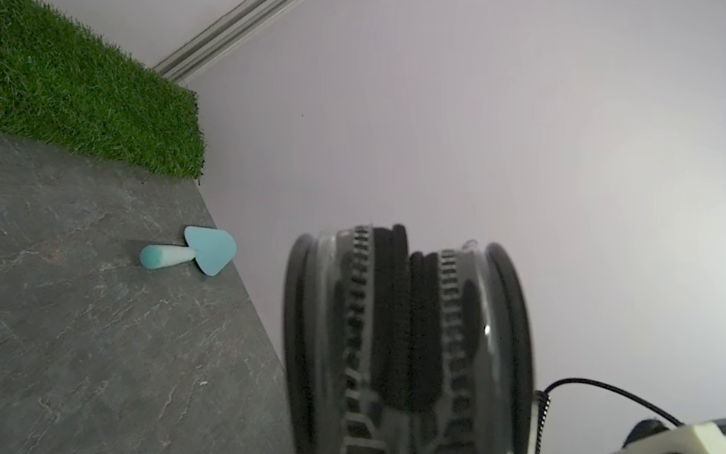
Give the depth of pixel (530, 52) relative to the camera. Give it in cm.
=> 72.7 cm
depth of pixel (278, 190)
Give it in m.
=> 0.816 m
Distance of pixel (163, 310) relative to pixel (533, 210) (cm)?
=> 51.4 cm
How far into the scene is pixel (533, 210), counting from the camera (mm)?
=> 719 mm
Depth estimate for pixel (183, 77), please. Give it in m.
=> 0.857 m
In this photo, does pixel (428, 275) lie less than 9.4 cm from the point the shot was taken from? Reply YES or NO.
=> YES
